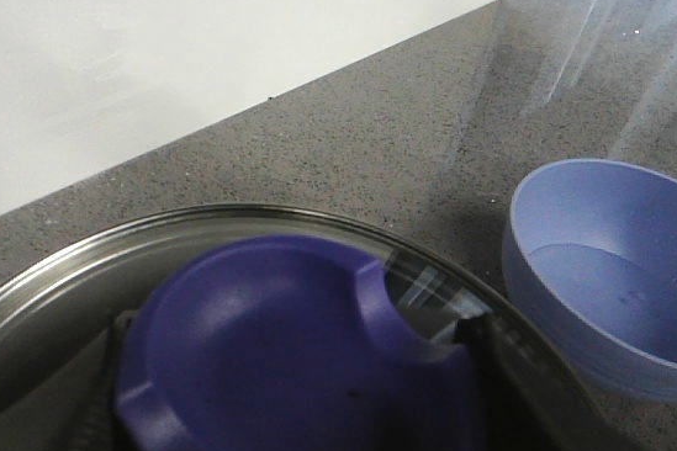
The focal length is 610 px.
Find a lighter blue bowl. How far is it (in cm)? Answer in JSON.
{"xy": [602, 247], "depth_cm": 39.0}
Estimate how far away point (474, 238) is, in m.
0.40
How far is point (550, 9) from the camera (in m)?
0.69
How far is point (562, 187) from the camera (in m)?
0.37
